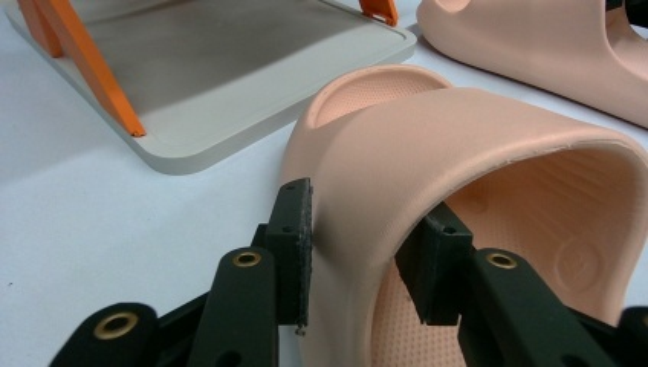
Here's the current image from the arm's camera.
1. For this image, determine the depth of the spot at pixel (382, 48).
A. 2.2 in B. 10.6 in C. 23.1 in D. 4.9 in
B. 10.6 in
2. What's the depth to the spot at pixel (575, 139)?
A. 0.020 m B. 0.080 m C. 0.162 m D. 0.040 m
B. 0.080 m
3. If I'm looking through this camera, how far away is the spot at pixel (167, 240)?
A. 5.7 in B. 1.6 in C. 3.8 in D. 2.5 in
A. 5.7 in
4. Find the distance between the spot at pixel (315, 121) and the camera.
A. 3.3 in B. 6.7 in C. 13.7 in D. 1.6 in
B. 6.7 in
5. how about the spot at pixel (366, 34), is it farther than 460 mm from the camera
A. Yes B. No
B. No
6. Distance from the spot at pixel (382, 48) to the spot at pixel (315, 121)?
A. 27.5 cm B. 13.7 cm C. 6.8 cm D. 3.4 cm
B. 13.7 cm
